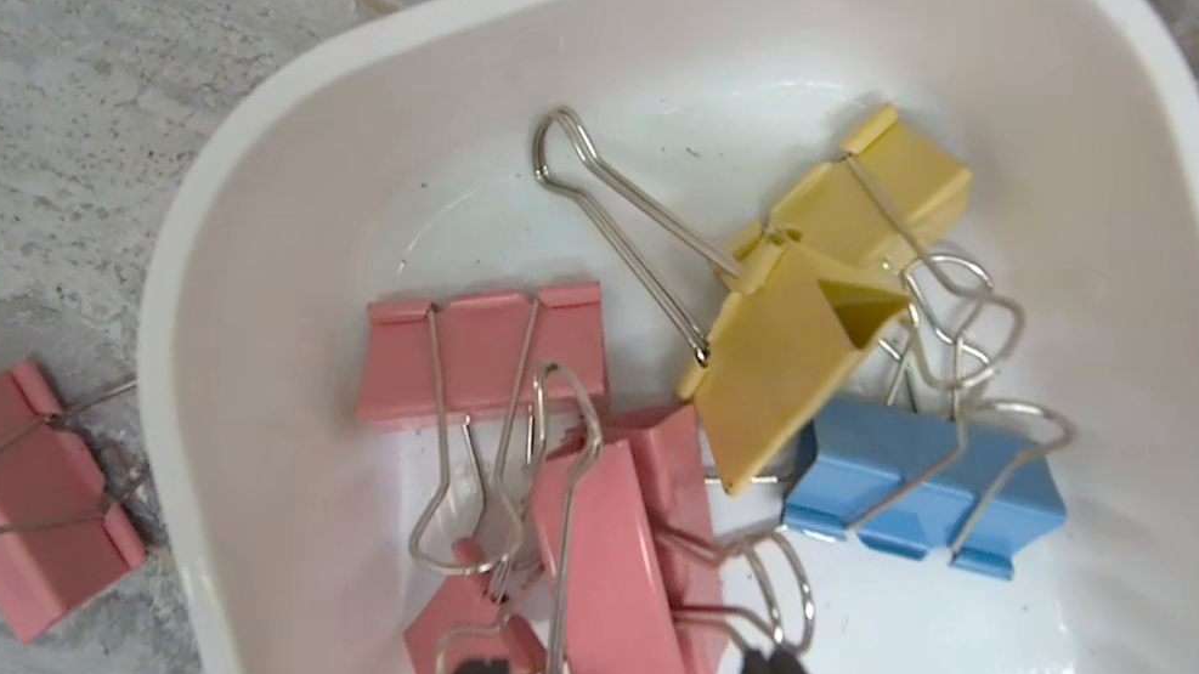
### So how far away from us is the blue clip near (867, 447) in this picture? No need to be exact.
17 centimetres

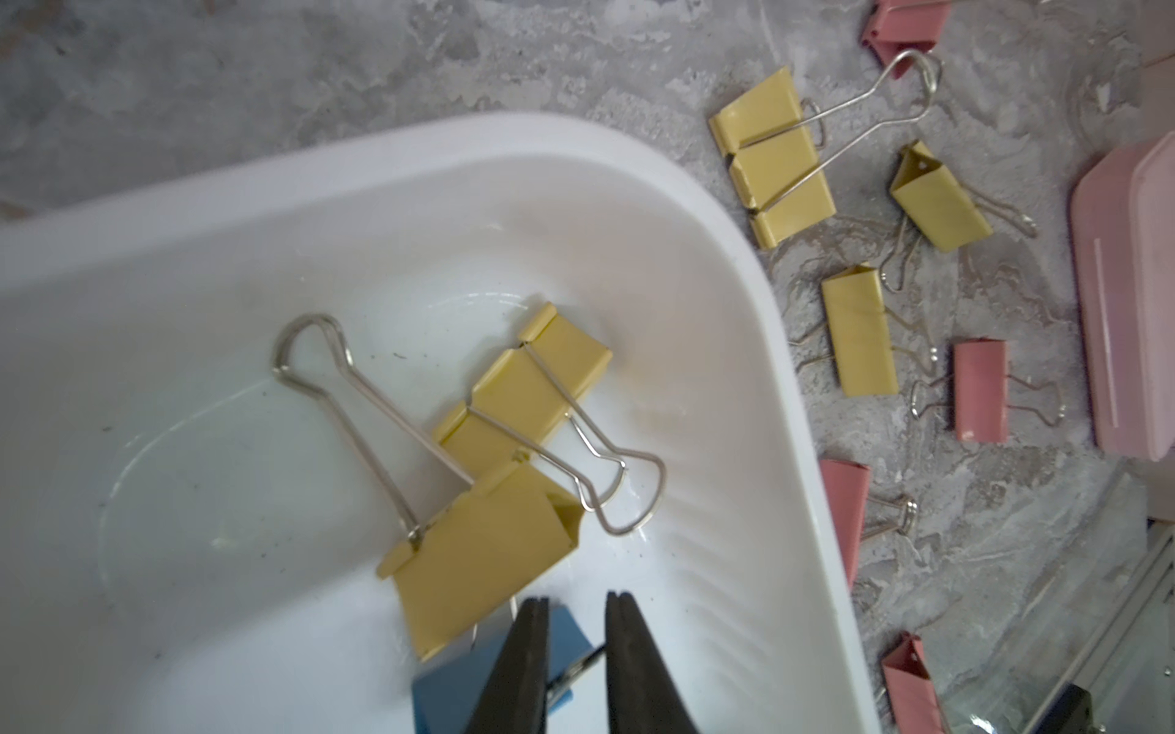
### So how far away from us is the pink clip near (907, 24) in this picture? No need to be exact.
17 centimetres

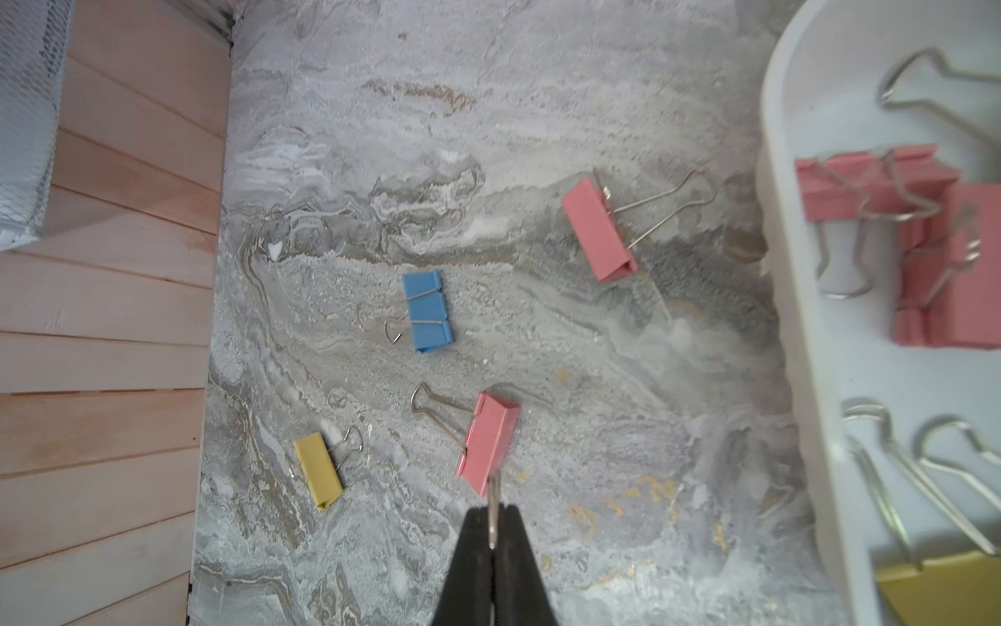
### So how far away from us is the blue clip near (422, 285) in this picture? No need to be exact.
24 centimetres

